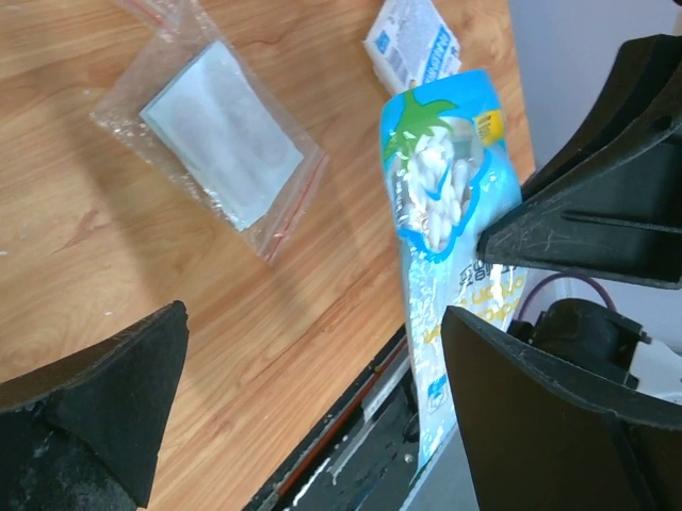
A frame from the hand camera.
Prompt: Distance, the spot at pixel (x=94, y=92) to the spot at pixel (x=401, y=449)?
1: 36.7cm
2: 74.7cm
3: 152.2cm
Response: 1

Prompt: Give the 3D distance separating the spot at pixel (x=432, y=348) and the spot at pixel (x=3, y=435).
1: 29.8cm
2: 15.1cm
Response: 2

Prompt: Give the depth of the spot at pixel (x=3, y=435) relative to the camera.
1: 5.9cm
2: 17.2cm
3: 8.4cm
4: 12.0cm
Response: 1

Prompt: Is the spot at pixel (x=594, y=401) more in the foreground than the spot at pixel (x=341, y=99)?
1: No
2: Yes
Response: 2

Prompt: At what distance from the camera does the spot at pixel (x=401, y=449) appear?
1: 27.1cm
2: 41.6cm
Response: 2

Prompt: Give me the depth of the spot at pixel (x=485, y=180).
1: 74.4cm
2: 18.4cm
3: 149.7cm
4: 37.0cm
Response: 2

